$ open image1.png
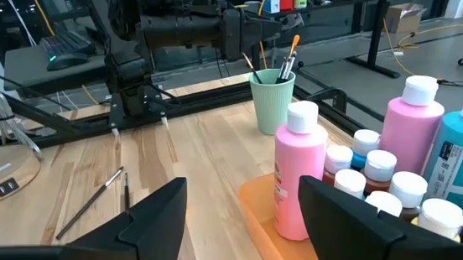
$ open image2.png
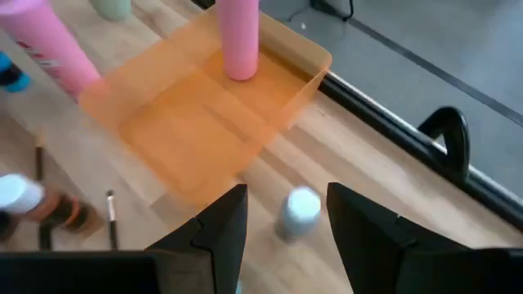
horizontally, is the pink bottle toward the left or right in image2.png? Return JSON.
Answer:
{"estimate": "left"}
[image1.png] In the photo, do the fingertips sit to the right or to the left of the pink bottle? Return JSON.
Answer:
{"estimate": "left"}
